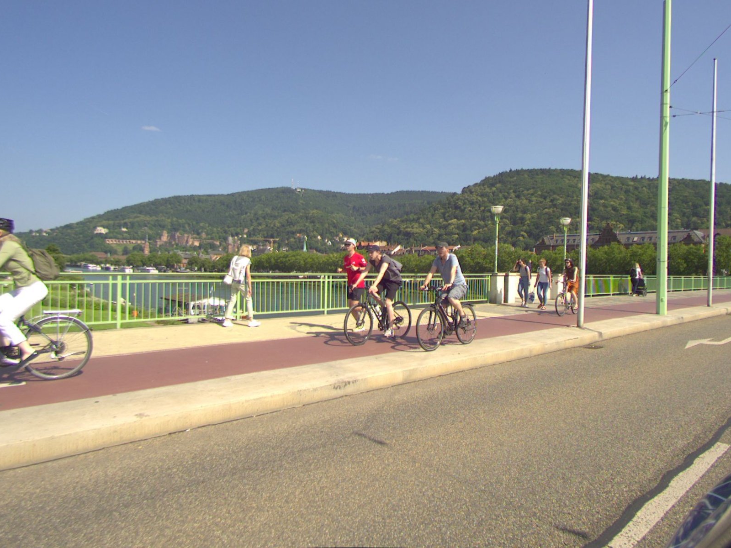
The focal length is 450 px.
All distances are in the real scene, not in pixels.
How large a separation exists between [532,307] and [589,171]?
5640mm

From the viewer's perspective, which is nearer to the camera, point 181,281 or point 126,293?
point 126,293

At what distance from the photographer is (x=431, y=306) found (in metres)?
7.51

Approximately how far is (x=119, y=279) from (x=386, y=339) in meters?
5.21

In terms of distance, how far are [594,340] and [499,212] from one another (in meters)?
7.51

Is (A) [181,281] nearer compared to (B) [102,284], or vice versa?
(B) [102,284]

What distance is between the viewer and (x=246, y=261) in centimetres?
935

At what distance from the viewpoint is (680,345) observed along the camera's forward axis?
9646 mm

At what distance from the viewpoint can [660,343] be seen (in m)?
9.92

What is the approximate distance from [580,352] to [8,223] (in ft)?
29.5

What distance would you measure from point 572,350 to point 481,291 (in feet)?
24.2

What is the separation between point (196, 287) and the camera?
9.57 m

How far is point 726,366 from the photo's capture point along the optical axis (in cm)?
754

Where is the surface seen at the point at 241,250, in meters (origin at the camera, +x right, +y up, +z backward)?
(-2.61, 0.47, -9.43)

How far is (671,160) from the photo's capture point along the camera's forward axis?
49.3 ft

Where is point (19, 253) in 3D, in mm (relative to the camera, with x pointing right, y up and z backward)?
(-3640, 211, -4693)

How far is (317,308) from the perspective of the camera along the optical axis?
11637 millimetres

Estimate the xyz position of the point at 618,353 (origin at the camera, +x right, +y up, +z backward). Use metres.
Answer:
(4.76, -1.45, -8.67)

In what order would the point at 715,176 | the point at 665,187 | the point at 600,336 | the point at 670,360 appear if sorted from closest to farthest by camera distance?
the point at 670,360 → the point at 600,336 → the point at 665,187 → the point at 715,176

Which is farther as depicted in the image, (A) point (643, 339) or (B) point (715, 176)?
(B) point (715, 176)

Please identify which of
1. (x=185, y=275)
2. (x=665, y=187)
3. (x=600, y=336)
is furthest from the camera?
(x=665, y=187)

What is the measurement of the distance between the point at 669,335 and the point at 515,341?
528 cm

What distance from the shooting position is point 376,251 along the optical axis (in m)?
7.99
